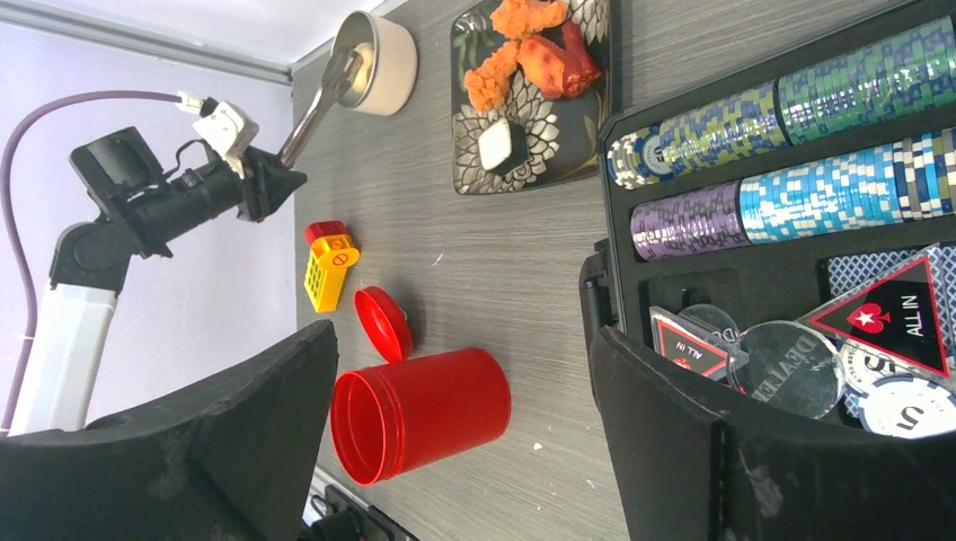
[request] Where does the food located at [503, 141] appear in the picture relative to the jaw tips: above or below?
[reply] Above.
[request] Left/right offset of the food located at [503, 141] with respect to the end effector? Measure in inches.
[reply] right 1.3
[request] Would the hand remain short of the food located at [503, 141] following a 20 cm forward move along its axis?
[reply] Yes.
